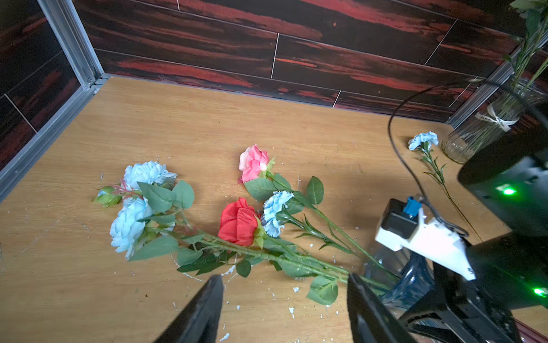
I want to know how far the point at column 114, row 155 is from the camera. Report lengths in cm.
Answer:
36.0 cm.
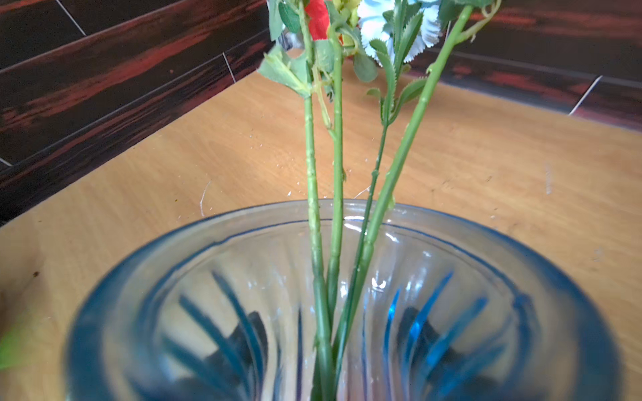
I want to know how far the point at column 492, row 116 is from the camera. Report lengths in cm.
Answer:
36.7 cm.
